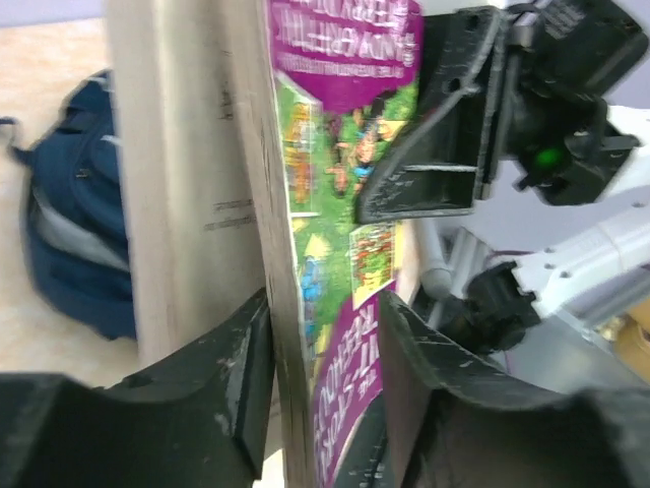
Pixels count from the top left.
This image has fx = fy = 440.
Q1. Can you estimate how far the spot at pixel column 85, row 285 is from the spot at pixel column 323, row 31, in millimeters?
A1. 313

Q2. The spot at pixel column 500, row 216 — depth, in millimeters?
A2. 828

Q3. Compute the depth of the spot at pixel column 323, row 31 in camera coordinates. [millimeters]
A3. 148

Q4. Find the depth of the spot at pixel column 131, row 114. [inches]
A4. 5.3

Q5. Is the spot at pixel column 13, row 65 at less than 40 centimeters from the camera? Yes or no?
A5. no

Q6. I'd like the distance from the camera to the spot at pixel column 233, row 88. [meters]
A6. 0.135

